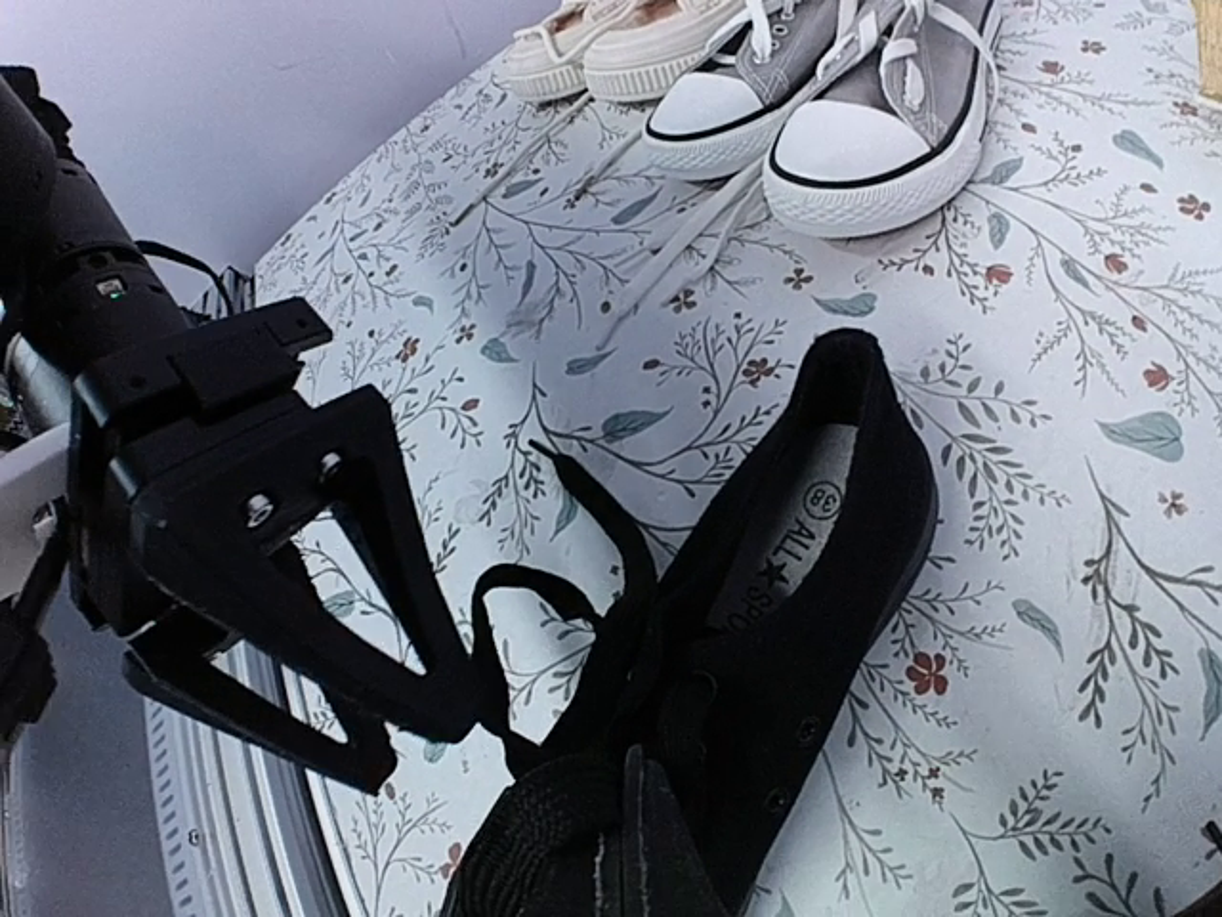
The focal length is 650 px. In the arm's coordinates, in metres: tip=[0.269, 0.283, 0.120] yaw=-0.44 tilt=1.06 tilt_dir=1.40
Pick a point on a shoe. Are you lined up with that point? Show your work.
Shoe: pixel (905, 115)
Where the gripper would land if lowered straight down: (735, 793)
Offset right in the image ≈ 0.108 m
Offset up in the image ≈ 0.236 m
Image right, in the arm's axes = (cos(yaw), sin(yaw)) = (cos(-0.44), sin(-0.44)) = (0.905, -0.426)
Image up, in the arm's axes = (-sin(yaw), cos(yaw)) = (0.426, 0.905)
Move = offset right * image right + offset up * image up = 0.108 * (0.905, -0.426) + 0.236 * (0.426, 0.905) = (0.198, 0.168) m
New position = tip + move = (0.269, 0.283) + (0.198, 0.168) = (0.467, 0.451) m
Distance to move = sqrt(0.198^2 + 0.168^2) = 0.260 m
Lined up (within 0.02 m)? 0.260 >= 0.02, so no
